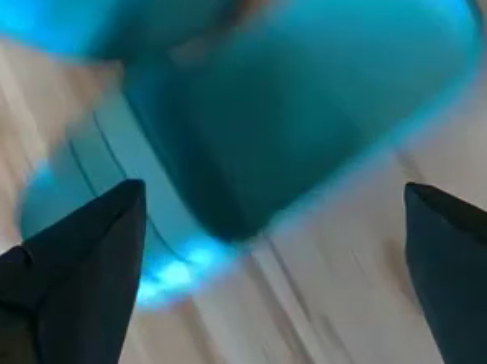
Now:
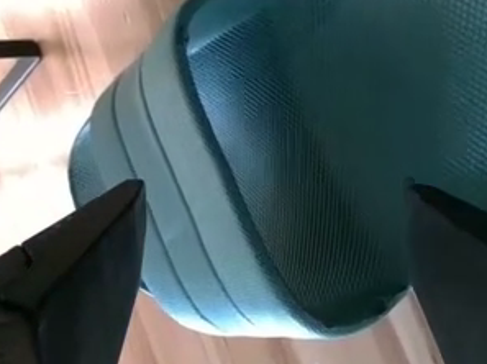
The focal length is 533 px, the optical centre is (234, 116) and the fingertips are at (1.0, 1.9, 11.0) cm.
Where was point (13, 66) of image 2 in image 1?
out of view
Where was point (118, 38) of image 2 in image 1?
[51, 116]
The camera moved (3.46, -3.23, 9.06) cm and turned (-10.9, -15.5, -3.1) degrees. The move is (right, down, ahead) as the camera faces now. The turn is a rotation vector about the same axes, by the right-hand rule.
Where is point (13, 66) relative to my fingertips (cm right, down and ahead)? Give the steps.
In image 1: out of view, so can't triangulate
Estimated depth ≈ 31.4 cm
Right of the camera = (x − centre x) × depth ÷ focal length = (13 − 234) × 31.4 ÷ 533 = -13.0 cm
Down from the camera = (y − centre y) × depth ÷ focal length = (66 − 116) × 31.4 ÷ 533 = -2.9 cm
From the fingertips = (right, down, depth) − fingertips = (-13.0, -2.9, 31.4) − (1.0, 1.9, 11.0) = (-14.0, -4.8, 20.4) cm
Between the fingers? no
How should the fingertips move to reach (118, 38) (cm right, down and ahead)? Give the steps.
In image 1: (51, 116)
Lens distortion: small
With the camera's turn undone = (51, 116) rotated by (10.9, 15.5, 3.1) degrees = (203, 10)
Disparity in x = 203 − 118 = 85 px
Pixels from centre = 203 − 234 = -31 px
Depth = (focal length × move right − pixels from centre × move ahead) ÷ disparity = (533 × 3.46 − (-31) × 9.06) ÷ 85 = (1844.18 − (-280.86)) ÷ 85 = 2125.04 ÷ 85 = 25.0 cm
Right of the camera = (x − centre x) × depth ÷ focal length = (118 − 234) × 25.0 ÷ 533 = -5.4 cm
Down from the camera = (y − centre y) × depth ÷ focal length = (38 − 116) × 25.0 ÷ 533 = -3.7 cm
From the fingertips = (right, down, depth) − fingertips = (-5.4, -3.7, 25.0) − (1.0, 1.9, 11.0) = (-6.4, -5.6, 14.0) cm
Between the fingers? no
